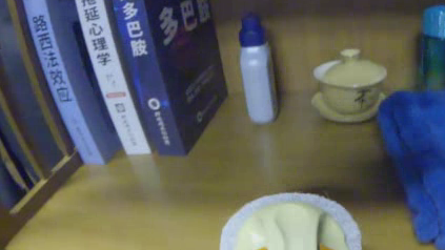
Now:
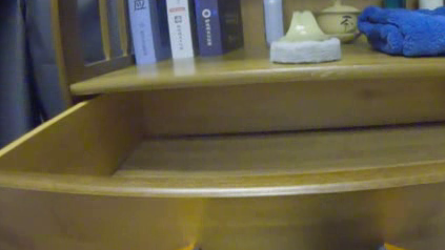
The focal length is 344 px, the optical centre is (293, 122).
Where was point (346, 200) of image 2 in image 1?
out of view
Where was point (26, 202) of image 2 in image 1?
out of view
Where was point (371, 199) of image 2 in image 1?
out of view
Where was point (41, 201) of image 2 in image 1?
out of view
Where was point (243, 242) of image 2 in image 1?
out of view
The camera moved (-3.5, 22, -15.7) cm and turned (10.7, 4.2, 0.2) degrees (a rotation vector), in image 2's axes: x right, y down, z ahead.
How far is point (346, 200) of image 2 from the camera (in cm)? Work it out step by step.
Same point in image 1: out of view, so can't triangulate
Estimated depth ≈ 13.4 cm
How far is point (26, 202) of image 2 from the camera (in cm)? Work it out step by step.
Same point in image 1: out of view, so can't triangulate
Estimated depth ≈ 13.6 cm
